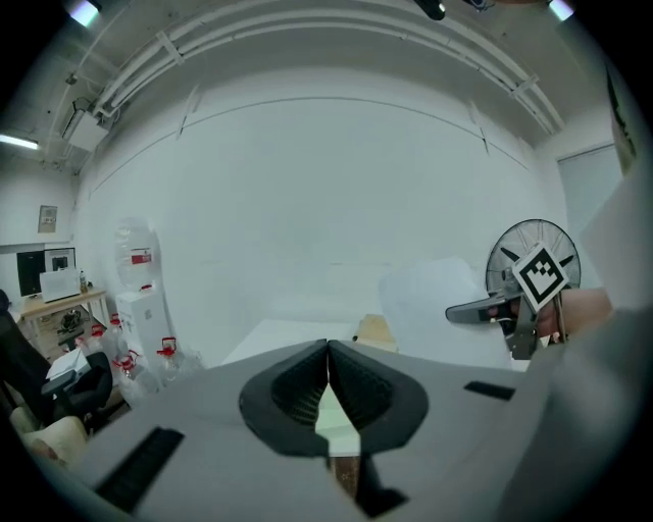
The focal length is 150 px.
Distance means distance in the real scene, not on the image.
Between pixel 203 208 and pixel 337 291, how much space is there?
963 millimetres

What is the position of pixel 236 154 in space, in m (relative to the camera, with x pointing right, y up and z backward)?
(-0.562, 0.672, -0.763)

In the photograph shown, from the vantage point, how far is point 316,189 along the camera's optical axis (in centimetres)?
78.8

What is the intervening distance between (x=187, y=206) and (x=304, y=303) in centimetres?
99.9

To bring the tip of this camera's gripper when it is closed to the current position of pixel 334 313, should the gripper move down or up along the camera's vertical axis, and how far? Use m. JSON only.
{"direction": "down", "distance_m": 0.232}

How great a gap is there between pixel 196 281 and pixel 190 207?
491mm

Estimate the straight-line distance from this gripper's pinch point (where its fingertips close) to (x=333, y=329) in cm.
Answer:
66.0

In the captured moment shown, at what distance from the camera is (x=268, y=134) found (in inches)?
29.78

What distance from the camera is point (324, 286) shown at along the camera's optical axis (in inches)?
32.12

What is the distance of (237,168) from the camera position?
0.771 meters

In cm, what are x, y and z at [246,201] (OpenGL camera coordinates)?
(-45.6, 34.7, -78.8)

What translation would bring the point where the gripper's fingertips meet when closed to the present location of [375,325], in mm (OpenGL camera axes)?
(192, -205, -470)

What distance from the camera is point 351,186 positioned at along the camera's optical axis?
786mm

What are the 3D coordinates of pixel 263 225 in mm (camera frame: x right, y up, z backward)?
(-344, 199, -799)

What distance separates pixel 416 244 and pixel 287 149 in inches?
36.67

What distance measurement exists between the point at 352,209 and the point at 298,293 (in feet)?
1.768

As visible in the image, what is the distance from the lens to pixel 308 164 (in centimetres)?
77.7

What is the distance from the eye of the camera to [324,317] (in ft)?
2.696

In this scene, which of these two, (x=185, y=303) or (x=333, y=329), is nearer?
(x=333, y=329)

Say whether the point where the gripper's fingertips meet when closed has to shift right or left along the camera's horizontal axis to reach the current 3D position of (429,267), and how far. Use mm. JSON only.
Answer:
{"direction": "right", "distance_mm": 211}

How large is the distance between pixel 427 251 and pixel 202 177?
1.476 meters

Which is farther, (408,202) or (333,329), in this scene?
(408,202)

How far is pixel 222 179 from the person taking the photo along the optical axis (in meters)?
0.774

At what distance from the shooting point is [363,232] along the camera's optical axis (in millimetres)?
802
